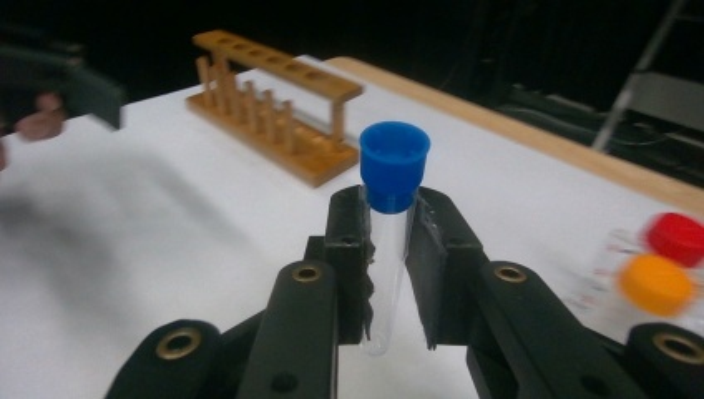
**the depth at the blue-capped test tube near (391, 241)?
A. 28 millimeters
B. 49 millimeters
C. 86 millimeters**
C. 86 millimeters

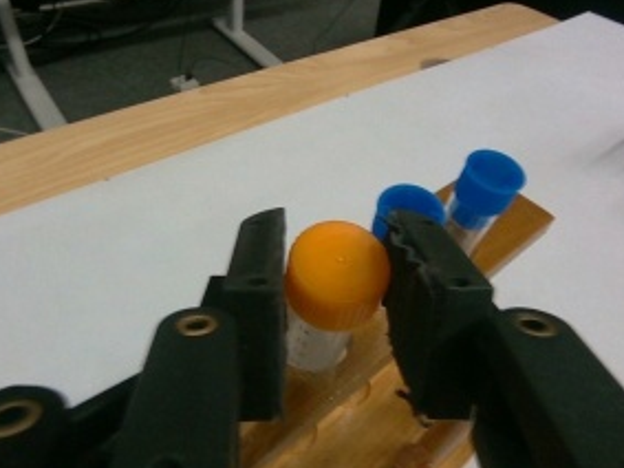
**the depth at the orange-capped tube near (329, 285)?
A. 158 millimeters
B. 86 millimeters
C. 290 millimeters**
B. 86 millimeters

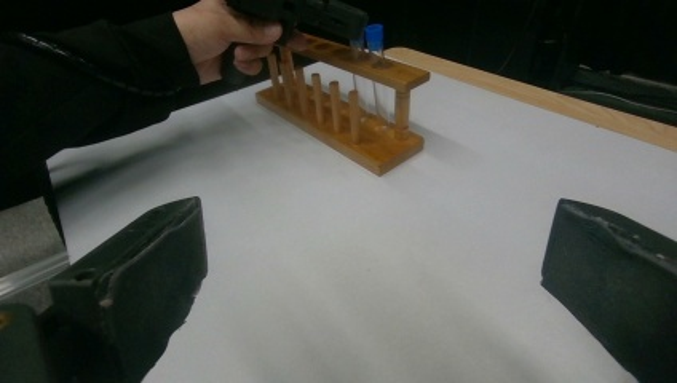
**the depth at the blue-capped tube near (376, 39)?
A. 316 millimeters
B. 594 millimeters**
A. 316 millimeters

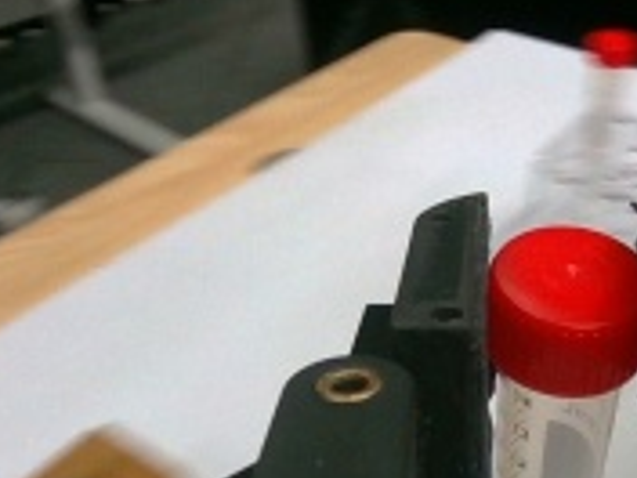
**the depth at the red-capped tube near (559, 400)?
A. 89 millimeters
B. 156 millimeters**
A. 89 millimeters

